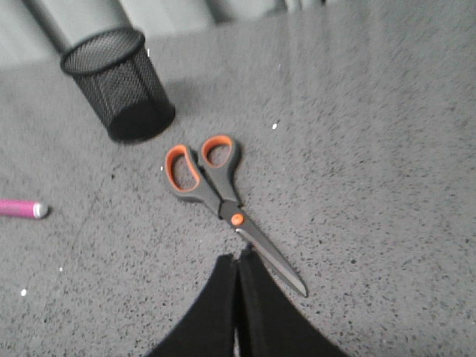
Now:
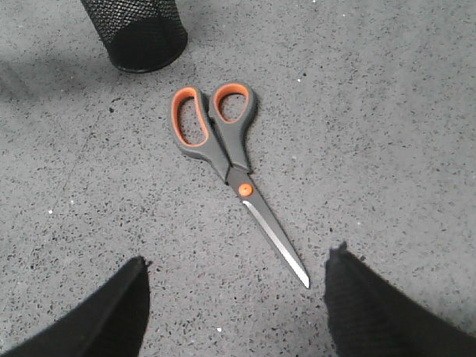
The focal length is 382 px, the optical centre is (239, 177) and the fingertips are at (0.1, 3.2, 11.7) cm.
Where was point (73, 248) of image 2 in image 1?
[83, 298]
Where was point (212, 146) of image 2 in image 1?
[203, 189]
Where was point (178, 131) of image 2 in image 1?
[173, 182]
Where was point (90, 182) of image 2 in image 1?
[96, 238]
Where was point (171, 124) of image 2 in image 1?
[166, 178]
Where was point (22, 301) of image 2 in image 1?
[37, 354]
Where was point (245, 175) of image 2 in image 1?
[235, 207]
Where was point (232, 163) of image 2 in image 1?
[223, 199]
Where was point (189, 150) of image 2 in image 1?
[184, 195]
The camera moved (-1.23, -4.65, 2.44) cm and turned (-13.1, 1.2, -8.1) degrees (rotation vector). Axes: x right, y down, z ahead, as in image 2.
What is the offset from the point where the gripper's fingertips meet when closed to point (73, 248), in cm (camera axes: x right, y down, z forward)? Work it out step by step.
Match in image 1: (83, 298)
Lens distortion: small
Without the rotation = (83, 298) rotated by (13.1, -1.2, 8.1) degrees = (71, 185)
Disparity in y = 185 − 248 = -63 px
Pixels from centre = 185 − 177 = 8 px
Depth = (focal length × move down − pixels from centre × move ahead) / disparity = (382 × (-4.65) − 8 × 2.44) / (-63) = (-1776.3 − 19.52) / (-63) = -1795.82 / (-63) = 28.5 cm
Right of the camera = (x − centre x) × depth / focal length = (73 − 239) × 28.5 / 382 = -12.4 cm
Down from the camera = (y − centre y) × depth / focal length = (248 − 177) × 28.5 / 382 = 5.3 cm
Offset = (right, down, depth) − fingertips = (-12.4, 5.3, 28.5) − (0.1, 3.2, 11.7) = (-12.5, 2.1, 16.8) cm
Between the fingers? no
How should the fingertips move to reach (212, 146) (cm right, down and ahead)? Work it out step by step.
Match in image 1: (203, 189)
Lens distortion: small
Without the rotation = (203, 189) rotated by (13.1, -1.2, 8.1) degrees = (199, 95)
Disparity in y = 95 − 146 = -51 px
Pixels from centre = 95 − 177 = -82 px
Depth = (focal length × move down − pixels from centre × move ahead) / disparity = (382 × (-4.65) − (-82) × 2.44) / (-51) = (-1776.3 − (-200.08)) / (-51) = -1576.22 / (-51) = 30.9 cm
Right of the camera = (x − centre x) × depth / focal length = (212 − 239) × 30.9 / 382 = -2.2 cm
Down from the camera = (y − centre y) × depth / focal length = (146 − 177) × 30.9 / 382 = -2.5 cm
Offset = (right, down, depth) − fingertips = (-2.2, -2.5, 30.9) − (0.1, 3.2, 11.7) = (-2.3, -5.7, 19.2) cm
Between the fingers? no
